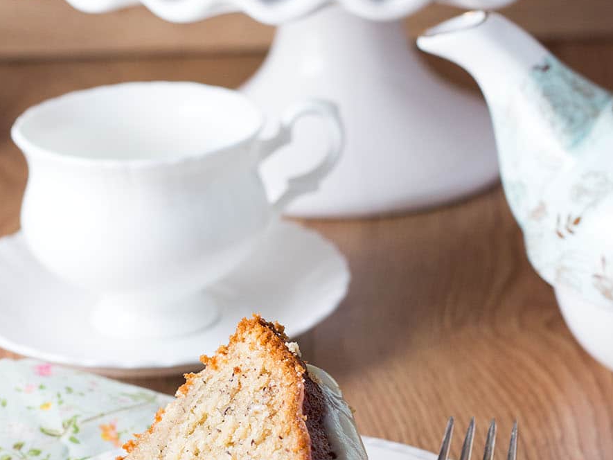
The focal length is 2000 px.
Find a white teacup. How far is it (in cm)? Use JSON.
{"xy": [154, 195], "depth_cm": 72.6}
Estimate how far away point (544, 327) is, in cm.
79.2
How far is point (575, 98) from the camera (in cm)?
71.6
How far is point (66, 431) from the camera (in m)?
0.66
